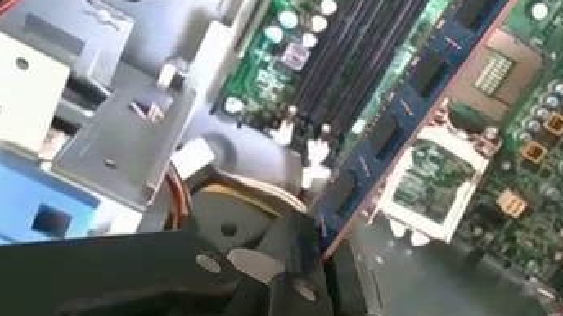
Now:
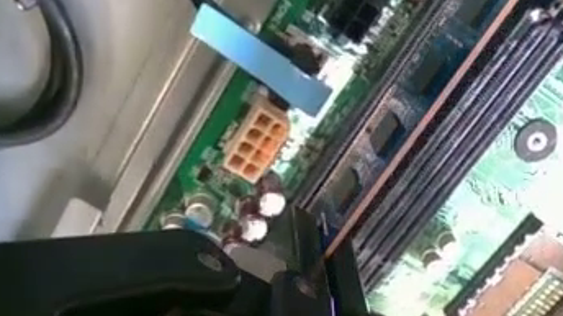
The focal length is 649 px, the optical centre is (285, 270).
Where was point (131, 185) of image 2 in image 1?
[247, 10]
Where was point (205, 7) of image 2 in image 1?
out of view
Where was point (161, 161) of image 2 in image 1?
out of view
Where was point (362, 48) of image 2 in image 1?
out of view
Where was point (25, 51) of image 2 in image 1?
out of view
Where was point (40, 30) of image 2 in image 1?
out of view
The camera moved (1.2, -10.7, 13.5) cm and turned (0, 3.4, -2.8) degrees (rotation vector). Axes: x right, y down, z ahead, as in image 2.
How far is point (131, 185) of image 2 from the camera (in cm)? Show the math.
Match in image 1: (247, 10)
Lens distortion: small
With the camera's turn undone = (247, 10) rotated by (0, -3.4, 2.8) degrees = (221, 6)
Disparity in y = 6 - 185 = -179 px
Pixels from centre = 6 - 270 = -264 px
Depth = (focal length × move down - pixels from centre × move ahead) / disparity = (649 × (-10.7) - (-264) × 13.5) / (-179) = (-6944.3 - (-3564)) / (-179) = -3380.3 / (-179) = 18.9 cm
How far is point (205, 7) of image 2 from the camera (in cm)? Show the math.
Match in image 1: out of view, so can't triangulate
Estimated depth ≈ 14.7 cm
